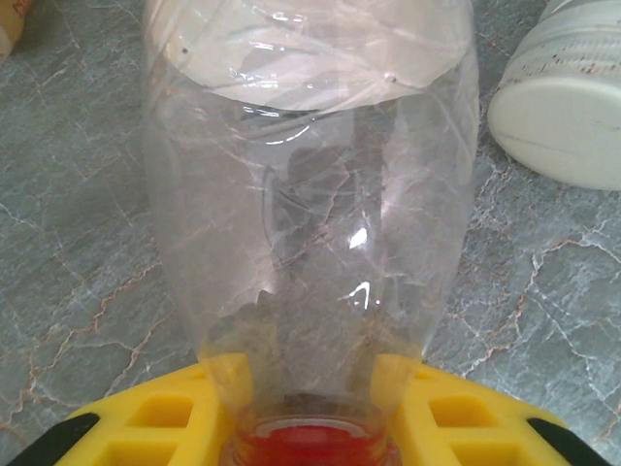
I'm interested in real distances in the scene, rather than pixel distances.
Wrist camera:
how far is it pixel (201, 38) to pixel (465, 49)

Roughly 0.076 metres

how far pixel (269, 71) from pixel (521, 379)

Roughly 0.102 metres

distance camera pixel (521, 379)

Roughly 0.098 metres

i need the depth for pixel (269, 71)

Roughly 0.096 metres

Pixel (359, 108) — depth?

Roughly 0.098 metres

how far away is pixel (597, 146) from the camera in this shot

Roughly 0.079 metres

